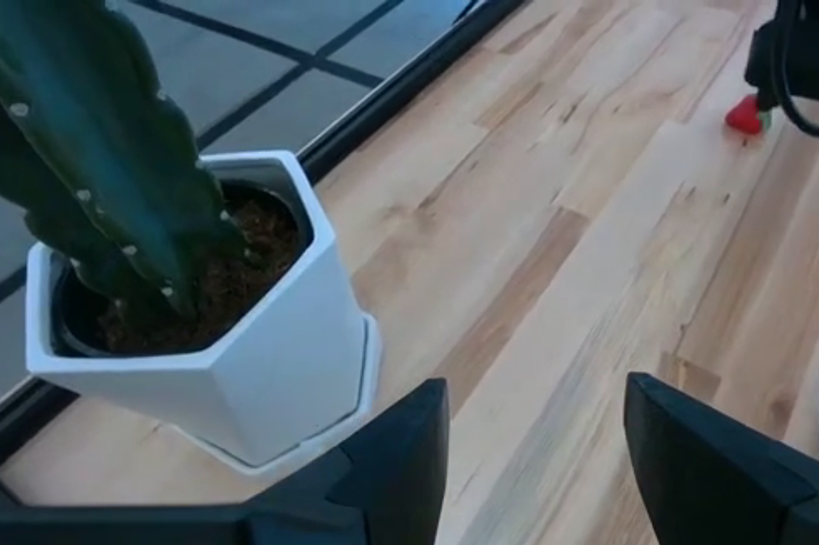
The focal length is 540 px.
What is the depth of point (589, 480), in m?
0.315
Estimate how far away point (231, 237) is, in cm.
24.0
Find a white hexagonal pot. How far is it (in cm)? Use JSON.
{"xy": [266, 397], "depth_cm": 24.9}
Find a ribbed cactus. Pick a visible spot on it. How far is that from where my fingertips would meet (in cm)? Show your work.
Where the fingertips would meet: pixel (534, 399), depth ≈ 11.0 cm
Ribbed cactus: pixel (99, 169), depth ≈ 17.8 cm
Forward = object depth - fingertip depth = 17.8 - 11.0 = 6.8 cm
Right of the fingertips ≈ -13.8 cm
Down from the fingertips ≈ -6.4 cm
Distance = √(forward² + right² + down²) = √(6.8² + (-13.8)² + (-6.4)²) = 16.7 cm
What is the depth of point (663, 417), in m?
0.086
